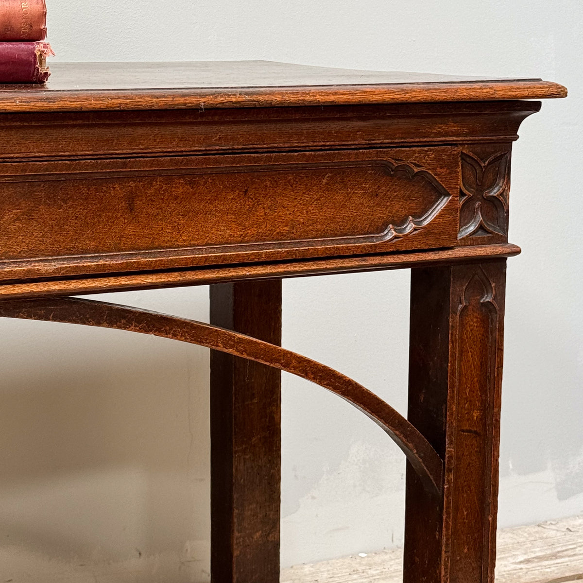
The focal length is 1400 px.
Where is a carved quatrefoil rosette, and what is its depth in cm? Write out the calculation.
Pixel: (484, 196)
Edge pixels: (481, 235), (488, 157)
Apparent size = sqrt((488 - 481)**2 + (235 - 157)**2) = 78 px
Real size ~ 9.0 cm
Depth = focal length * real size / apparent size = 1400 * 9.0 / 78 = 161.5 cm
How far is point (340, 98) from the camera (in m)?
1.47
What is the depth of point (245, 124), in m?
1.47
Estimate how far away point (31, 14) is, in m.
1.44
